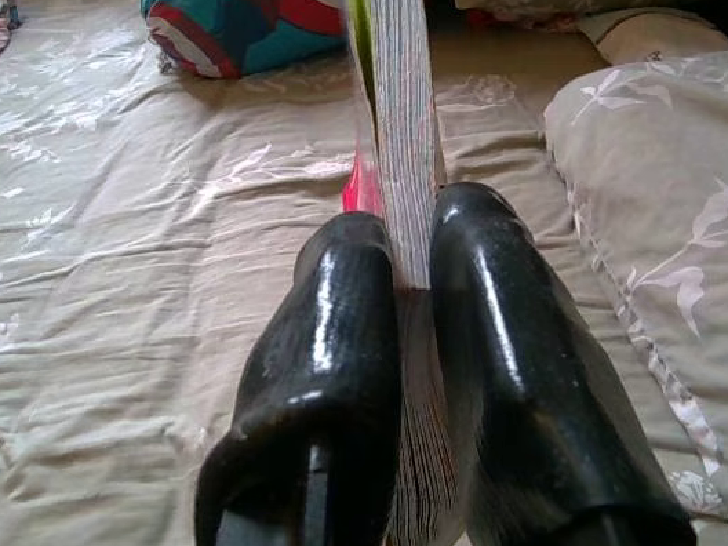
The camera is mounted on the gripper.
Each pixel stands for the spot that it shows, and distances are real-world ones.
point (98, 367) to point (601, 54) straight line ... 756 mm
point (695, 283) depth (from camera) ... 406 mm
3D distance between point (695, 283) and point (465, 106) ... 429 mm
